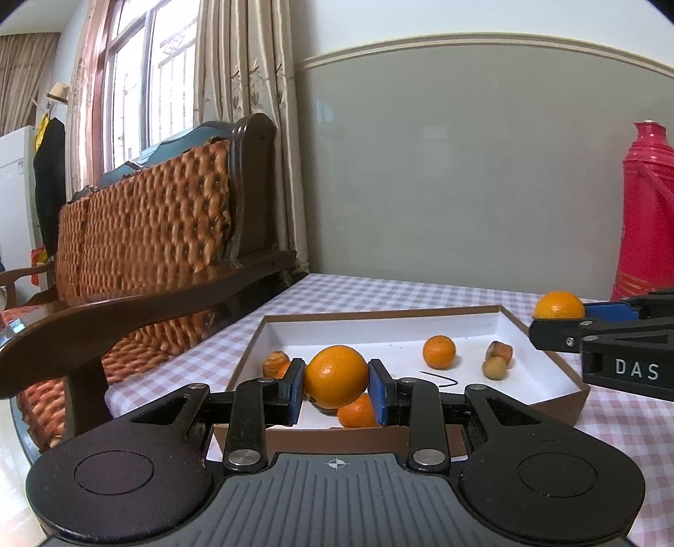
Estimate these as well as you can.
How far away from the viewer does the surface at <493, 50> sit?
[A] 11.8 cm [B] 29.0 cm [C] 45.6 cm [D] 18.5 cm
Answer:
C
Camera distance of the surface at <561, 276>?
[A] 54.5 cm [B] 25.8 cm
Answer:
A
Which of the surface at <563, 286> and the surface at <271, 250> is at the greater distance from the camera?
[A] the surface at <563, 286> [B] the surface at <271, 250>
Answer:
B
How far back from the lens is the surface at <486, 157>?
[A] 25.2 cm [B] 55.2 cm
Answer:
B
Estimate how far from the lens the surface at <554, 285> is.
[A] 118.5 cm [B] 251.7 cm [C] 55.8 cm
Answer:
C
Tell me the distance from the camera to the surface at <405, 284>.
[A] 6.1 cm [B] 65.1 cm [C] 29.6 cm [D] 13.5 cm
Answer:
B
